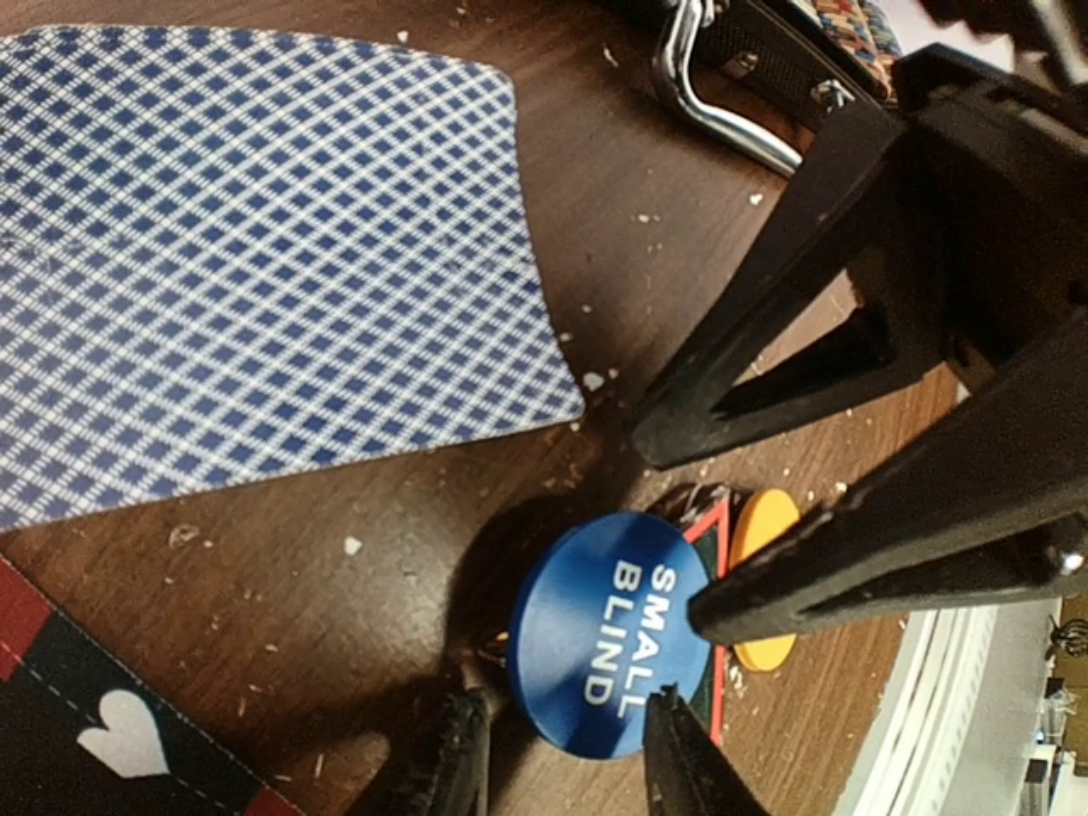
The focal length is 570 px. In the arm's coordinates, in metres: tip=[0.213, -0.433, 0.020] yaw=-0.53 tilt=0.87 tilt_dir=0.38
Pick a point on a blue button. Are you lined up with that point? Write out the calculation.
Blue button: pixel (602, 636)
Where the gripper would land if it went straight down: (565, 716)
Gap right in the picture: about 0.006 m
Gap up in the picture: about 0.015 m
Picture right, in the arm's axes = (cos(yaw), sin(yaw)) = (cos(-0.53), sin(-0.53)) = (0.863, -0.506)
Picture up, in the arm's axes = (-sin(yaw), cos(yaw)) = (0.506, 0.863)
Move = gap right * picture right + gap up * picture up = 0.006 * (0.863, -0.506) + 0.015 * (0.506, 0.863) = (0.013, 0.010) m
New position = tip + move = (0.213, -0.433) + (0.013, 0.010) = (0.226, -0.423) m
Length of the move = sqrt(0.013^2 + 0.010^2) = 0.016 m
Lined up (within 0.02 m)? 0.016 < 0.02, so yes
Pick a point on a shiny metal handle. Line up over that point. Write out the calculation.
Shiny metal handle: pixel (726, 126)
Where the gripper would land if it went straight down: (565, 716)
Gap right in the picture: about 0.062 m
Gap up in the picture: about 0.157 m
Picture right, in the arm's axes = (cos(yaw), sin(yaw)) = (cos(-0.53), sin(-0.53)) = (0.863, -0.506)
Picture up, in the arm's axes = (-sin(yaw), cos(yaw)) = (0.506, 0.863)
Move = gap right * picture right + gap up * picture up = 0.062 * (0.863, -0.506) + 0.157 * (0.506, 0.863) = (0.133, 0.104) m
New position = tip + move = (0.213, -0.433) + (0.133, 0.104) = (0.346, -0.329) m
Length of the move = sqrt(0.133^2 + 0.104^2) = 0.169 m
Lined up before moving (within 0.02 m)? 0.169 >= 0.02, so no
